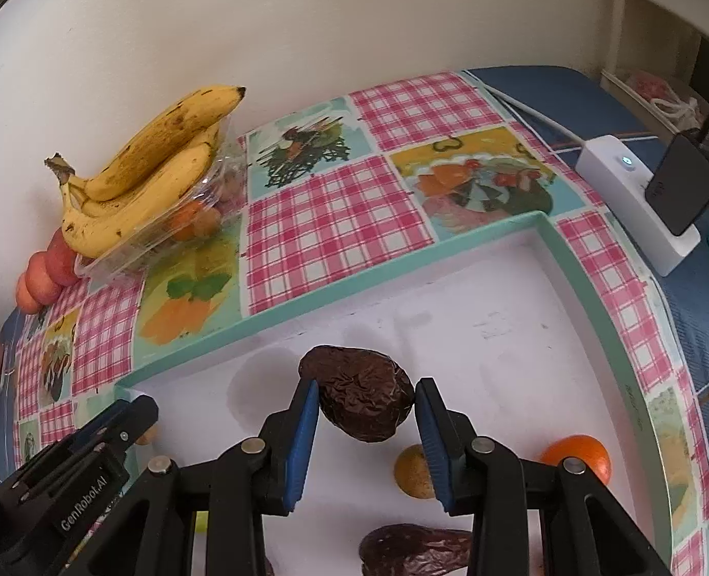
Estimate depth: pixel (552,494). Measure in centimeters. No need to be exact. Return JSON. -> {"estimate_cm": 6}
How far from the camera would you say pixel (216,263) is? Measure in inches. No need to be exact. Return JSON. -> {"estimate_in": 9}
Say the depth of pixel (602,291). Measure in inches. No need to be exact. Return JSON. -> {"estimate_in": 6}
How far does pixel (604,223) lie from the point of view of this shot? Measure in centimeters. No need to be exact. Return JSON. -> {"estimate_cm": 16}
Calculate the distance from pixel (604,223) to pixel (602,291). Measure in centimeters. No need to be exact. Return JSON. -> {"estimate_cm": 5}
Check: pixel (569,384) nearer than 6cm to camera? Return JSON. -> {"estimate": false}
